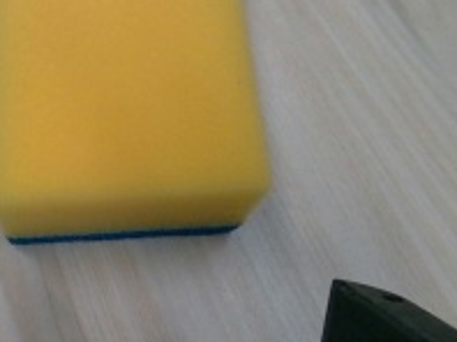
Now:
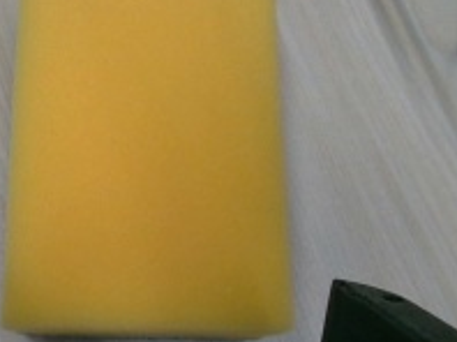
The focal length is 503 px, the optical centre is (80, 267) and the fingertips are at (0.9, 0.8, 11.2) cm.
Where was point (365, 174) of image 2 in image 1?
[329, 74]
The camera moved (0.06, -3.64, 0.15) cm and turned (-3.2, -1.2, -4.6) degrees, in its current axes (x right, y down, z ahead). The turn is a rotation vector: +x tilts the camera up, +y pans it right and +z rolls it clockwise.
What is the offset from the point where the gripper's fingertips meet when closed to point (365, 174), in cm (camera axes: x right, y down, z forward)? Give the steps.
Match in image 1: (329, 74)
Lens distortion: small
Corrected for the turn = (329, 74) rotated by (3.2, 1.2, 4.6) degrees = (364, 61)
Disparity in y = 61 - 174 = -113 px
Pixels from centre = 61 - 267 = -206 px
Depth = (focal length * move down - pixels from centre * move ahead) / disparity = (503 * (-3.64) - (-206) * 0.15) / (-113) = (-1830.92 - (-30.9)) / (-113) = -1800.02 / (-113) = 15.9 cm
Right of the camera = (x - centre x) * depth / focal length = (365 - 80) * 15.9 / 503 = 9.0 cm
Down from the camera = (y - centre y) * depth / focal length = (174 - 267) * 15.9 / 503 = -2.9 cm
From the fingertips = (right, down, depth) - fingertips = (9.0, -2.9, 15.9) - (0.9, 0.8, 11.2) = (8.1, -3.7, 4.7) cm
Is that point where the fingertips would close? no
